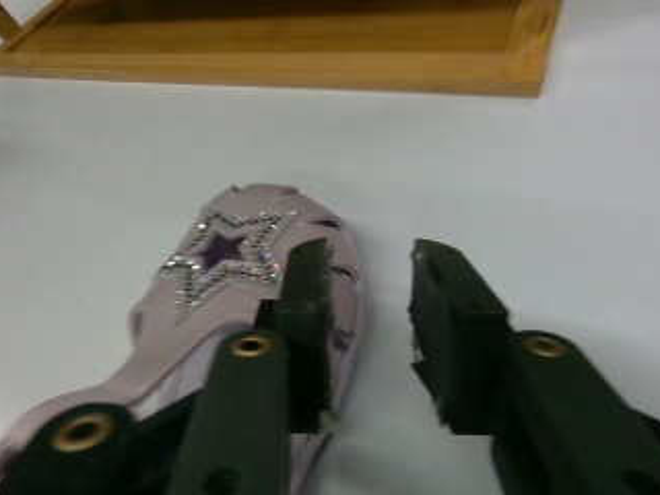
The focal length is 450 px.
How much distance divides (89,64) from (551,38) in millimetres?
309

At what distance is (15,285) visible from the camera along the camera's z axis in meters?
0.223

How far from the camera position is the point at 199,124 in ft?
0.858

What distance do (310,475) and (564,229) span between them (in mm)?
120

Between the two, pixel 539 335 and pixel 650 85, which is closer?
pixel 539 335

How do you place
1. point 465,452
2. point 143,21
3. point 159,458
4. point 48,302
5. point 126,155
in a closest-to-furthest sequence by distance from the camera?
point 159,458
point 465,452
point 48,302
point 126,155
point 143,21

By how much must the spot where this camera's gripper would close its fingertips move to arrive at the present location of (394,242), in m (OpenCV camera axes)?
(0.016, -0.008, 0.064)

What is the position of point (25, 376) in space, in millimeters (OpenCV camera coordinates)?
(-128, 54, 187)

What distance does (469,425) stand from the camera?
77mm

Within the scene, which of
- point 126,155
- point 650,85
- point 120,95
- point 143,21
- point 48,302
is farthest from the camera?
point 143,21

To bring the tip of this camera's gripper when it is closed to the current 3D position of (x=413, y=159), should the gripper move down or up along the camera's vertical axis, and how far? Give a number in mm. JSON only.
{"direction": "up", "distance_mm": 45}

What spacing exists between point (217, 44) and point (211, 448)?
0.304 m

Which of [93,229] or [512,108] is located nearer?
[512,108]

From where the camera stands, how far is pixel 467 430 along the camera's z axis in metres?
0.078

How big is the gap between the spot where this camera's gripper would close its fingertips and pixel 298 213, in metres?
0.042

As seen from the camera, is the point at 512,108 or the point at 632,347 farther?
the point at 512,108

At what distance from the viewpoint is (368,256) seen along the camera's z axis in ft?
0.576

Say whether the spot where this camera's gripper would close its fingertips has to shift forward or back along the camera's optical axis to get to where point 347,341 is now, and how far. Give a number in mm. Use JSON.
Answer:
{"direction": "forward", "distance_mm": 34}

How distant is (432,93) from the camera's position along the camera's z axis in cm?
22.2

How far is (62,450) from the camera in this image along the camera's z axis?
0.054 meters

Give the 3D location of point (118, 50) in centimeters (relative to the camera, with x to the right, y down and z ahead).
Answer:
(-16.1, -15.0, 34.0)

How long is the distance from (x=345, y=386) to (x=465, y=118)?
0.133 m

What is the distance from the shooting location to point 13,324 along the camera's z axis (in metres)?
0.207

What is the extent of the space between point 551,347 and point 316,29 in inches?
10.21

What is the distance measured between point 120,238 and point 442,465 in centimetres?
17.8

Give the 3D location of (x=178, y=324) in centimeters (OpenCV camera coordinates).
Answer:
(-3.5, 1.8, 10.4)

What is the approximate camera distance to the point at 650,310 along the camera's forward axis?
136 mm
